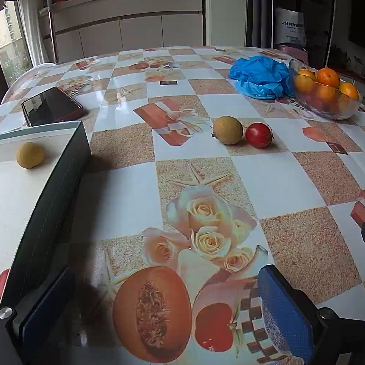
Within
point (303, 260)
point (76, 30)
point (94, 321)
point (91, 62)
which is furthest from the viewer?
point (76, 30)

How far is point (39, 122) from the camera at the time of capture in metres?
0.232

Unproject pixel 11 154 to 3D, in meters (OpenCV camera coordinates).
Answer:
(-0.179, -0.035, 0.181)

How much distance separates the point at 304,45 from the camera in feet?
4.391

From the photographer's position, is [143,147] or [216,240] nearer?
[216,240]

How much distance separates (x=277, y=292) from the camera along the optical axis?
8.2cm

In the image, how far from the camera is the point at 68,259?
0.117m

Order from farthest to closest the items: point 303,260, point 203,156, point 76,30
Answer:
point 76,30, point 203,156, point 303,260

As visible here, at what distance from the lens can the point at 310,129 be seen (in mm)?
229

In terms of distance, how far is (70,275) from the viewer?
9.4cm

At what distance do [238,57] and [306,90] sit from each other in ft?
0.922

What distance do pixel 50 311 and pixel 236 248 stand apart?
4.18 inches

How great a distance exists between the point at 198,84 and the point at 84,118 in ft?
0.557

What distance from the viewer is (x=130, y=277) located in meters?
0.111

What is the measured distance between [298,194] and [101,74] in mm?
394

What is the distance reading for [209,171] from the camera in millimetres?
173

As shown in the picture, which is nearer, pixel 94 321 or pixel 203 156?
pixel 94 321

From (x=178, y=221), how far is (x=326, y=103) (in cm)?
25.8

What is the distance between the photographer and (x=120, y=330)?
0.090 m

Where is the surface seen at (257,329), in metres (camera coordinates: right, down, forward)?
(0.041, 0.074, 0.091)

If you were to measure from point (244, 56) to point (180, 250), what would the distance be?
21.03 inches

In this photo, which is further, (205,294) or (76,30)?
(76,30)

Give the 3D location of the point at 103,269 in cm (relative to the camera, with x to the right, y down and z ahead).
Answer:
(-4.5, 5.0, 11.4)
